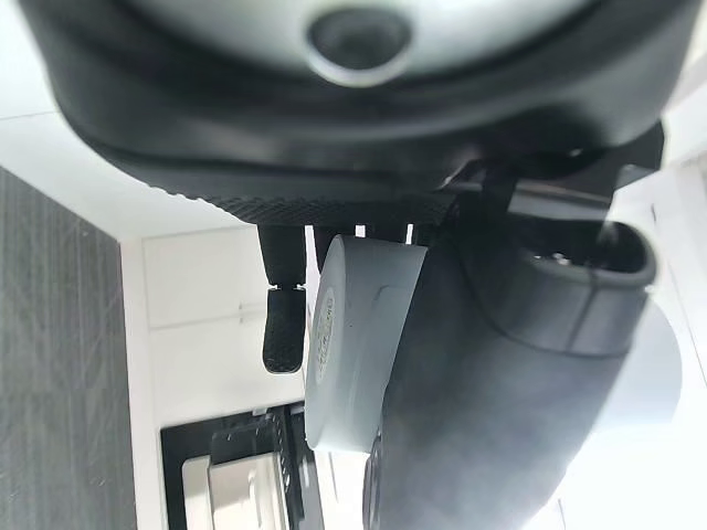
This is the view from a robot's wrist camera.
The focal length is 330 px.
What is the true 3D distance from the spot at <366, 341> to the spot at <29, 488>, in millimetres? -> Looks like 1361 millimetres.
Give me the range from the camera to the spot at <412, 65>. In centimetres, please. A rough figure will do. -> The camera is 4 centimetres from the spot at <412, 65>.
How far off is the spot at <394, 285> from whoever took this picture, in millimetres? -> I'd say 95 millimetres.
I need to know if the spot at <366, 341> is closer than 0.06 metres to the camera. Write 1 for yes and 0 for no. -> 0
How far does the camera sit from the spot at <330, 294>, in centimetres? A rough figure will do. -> Somewhere near 11 centimetres.
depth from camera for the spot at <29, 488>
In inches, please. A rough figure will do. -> It's 35 inches away.
